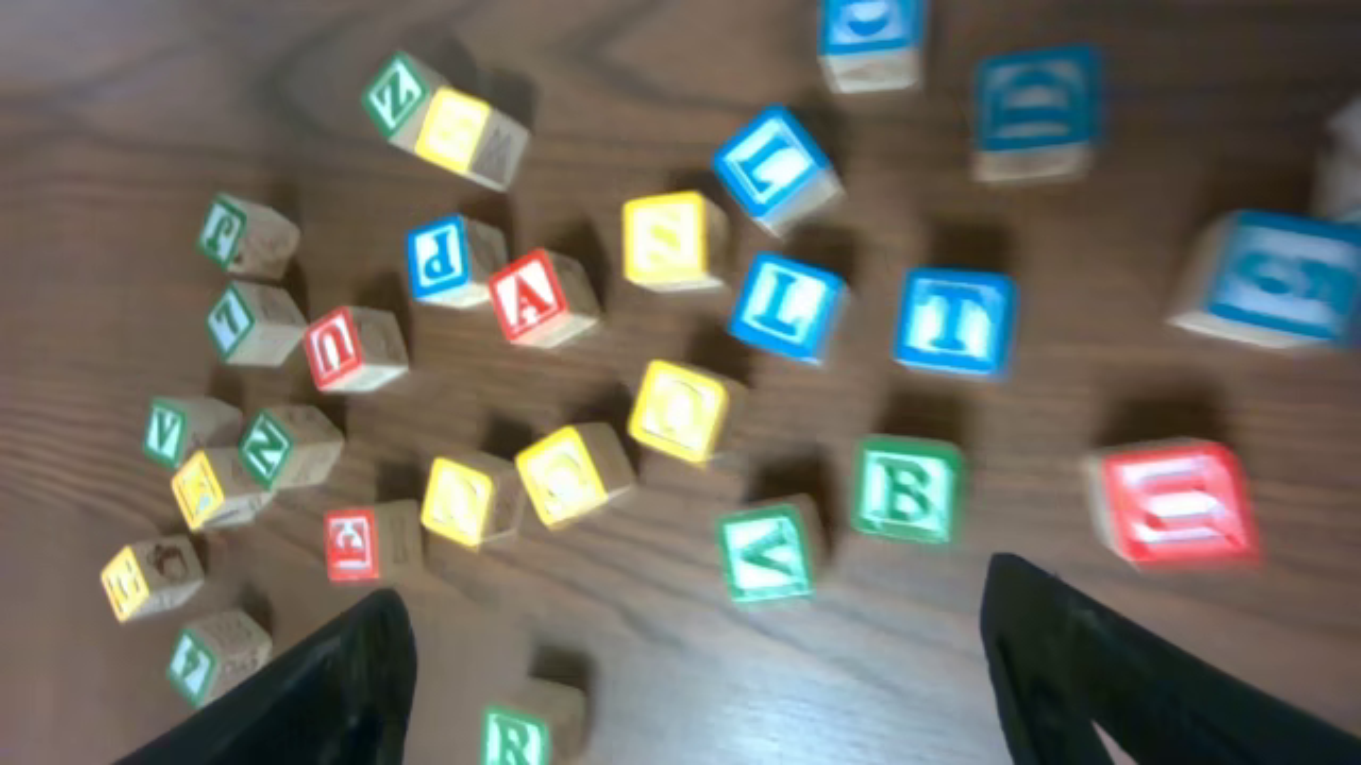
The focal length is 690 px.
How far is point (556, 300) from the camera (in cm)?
26.5
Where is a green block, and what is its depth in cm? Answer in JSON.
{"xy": [909, 477], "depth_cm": 21.5}
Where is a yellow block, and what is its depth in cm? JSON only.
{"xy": [460, 113], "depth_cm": 28.6}
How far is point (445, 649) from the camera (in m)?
0.32
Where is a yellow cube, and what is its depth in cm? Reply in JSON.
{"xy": [673, 222], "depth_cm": 24.8}
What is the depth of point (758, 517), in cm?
23.3
